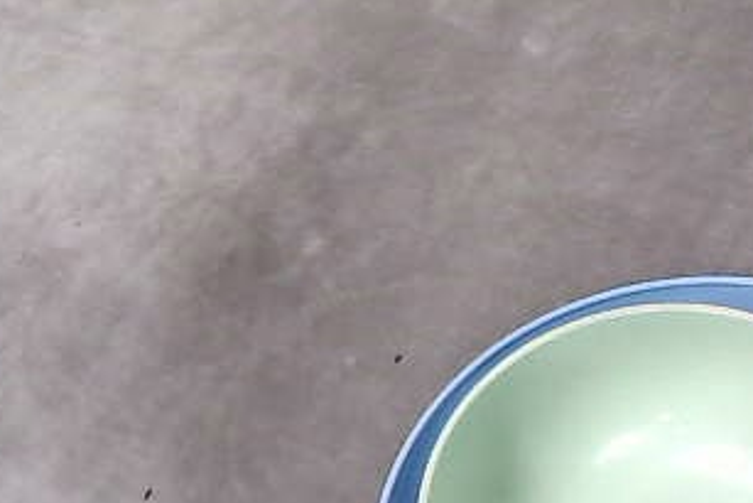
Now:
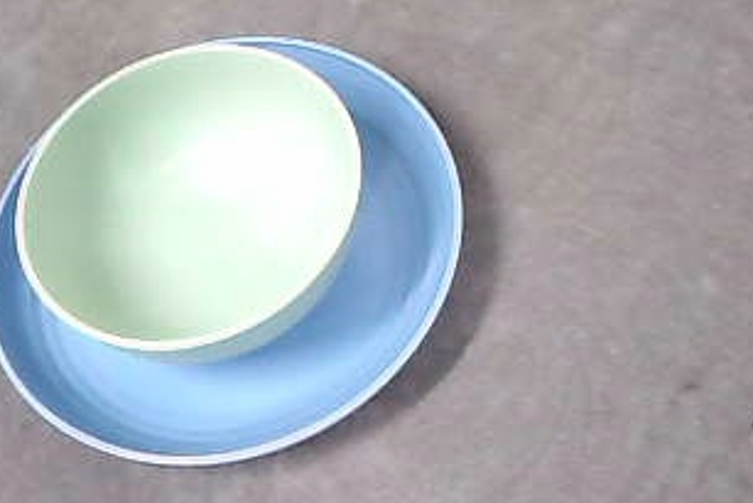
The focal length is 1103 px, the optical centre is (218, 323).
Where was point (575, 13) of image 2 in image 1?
[715, 152]
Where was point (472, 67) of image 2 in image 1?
[604, 225]
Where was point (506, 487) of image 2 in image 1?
out of view
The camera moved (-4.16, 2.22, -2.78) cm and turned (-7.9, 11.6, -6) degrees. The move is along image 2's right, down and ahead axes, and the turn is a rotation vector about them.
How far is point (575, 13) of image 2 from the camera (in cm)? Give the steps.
In image 1: (715, 152)
Lens distortion: small
Without the rotation = (715, 152) rotated by (7.9, -11.6, 6) degrees = (497, 49)
Disparity in x = 497 - 575 = -78 px
Pixels from centre = 497 - 218 = 279 px
Depth = (focal length * move right - pixels from centre * move ahead) / disparity = (1103 * (-4.16) - 279 * (-2.78)) / (-78) = (-4588.48 - (-775.62)) / (-78) = -3812.86 / (-78) = 48.9 cm
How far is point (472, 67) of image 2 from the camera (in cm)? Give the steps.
In image 1: (604, 225)
Lens distortion: small
Without the rotation = (604, 225) rotated by (7.9, -11.6, 6) degrees = (387, 106)
Disparity in x = 387 - 472 = -85 px
Pixels from centre = 387 - 218 = 169 px
Depth = (focal length * move right - pixels from centre * move ahead) / disparity = (1103 * (-4.16) - 169 * (-2.78)) / (-85) = (-4588.48 - (-469.82)) / (-85) = -4118.66 / (-85) = 48.5 cm
